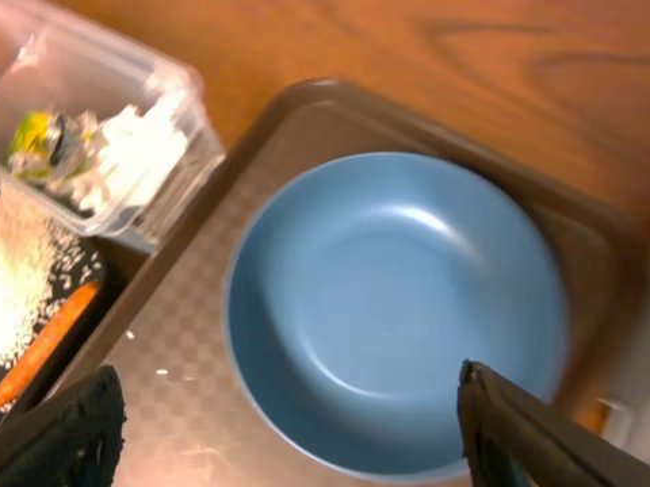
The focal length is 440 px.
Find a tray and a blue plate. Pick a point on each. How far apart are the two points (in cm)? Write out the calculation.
Tray: at (198, 437), depth: about 31.5 cm
Blue plate: at (394, 282), depth: about 31.6 cm
Offset in the image plane: about 18.0 cm
Depth offset = 31.6 - 31.5 = 0.1 cm
Total distance = sqrt(offset in the image plane^2 + depth offset^2) = sqrt(18.0^2 + 0.1^2) = 18.0 cm
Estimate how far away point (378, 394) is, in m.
0.30
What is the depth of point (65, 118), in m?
0.39
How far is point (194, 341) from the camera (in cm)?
33.7
